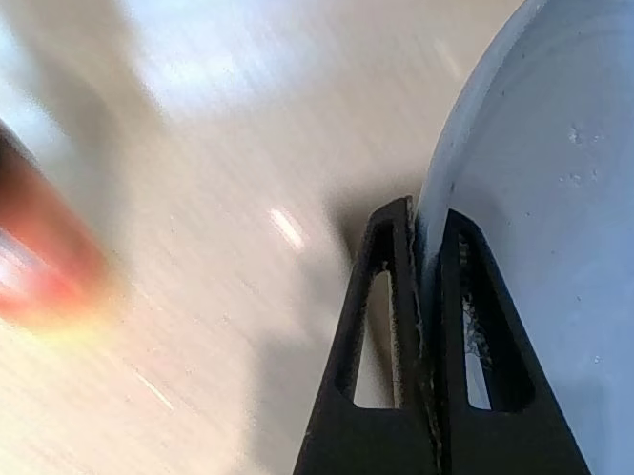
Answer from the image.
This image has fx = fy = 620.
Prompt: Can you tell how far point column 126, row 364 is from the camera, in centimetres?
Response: 29.8 centimetres

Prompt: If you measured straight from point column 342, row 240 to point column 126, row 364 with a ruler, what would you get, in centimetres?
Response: 12.2 centimetres

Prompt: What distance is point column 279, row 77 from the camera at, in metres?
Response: 0.379 metres

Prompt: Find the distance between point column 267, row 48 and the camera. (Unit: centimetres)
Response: 36.5 centimetres

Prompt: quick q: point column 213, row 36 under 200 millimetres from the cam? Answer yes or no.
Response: no

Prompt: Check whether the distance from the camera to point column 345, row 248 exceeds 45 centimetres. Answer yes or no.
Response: no

